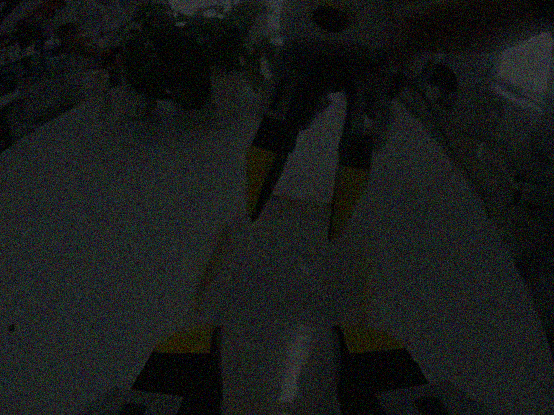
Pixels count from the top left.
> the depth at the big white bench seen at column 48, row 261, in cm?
24.2cm
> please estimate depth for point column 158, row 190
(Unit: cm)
36.8cm
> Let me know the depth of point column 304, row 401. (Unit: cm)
16.6cm
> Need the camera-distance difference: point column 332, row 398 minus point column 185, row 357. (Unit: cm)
8.5cm
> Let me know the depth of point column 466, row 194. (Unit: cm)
39.5cm
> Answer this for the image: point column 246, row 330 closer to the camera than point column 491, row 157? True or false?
true
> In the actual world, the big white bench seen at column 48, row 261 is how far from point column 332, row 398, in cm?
33.5cm
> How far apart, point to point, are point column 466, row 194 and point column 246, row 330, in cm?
41.8cm
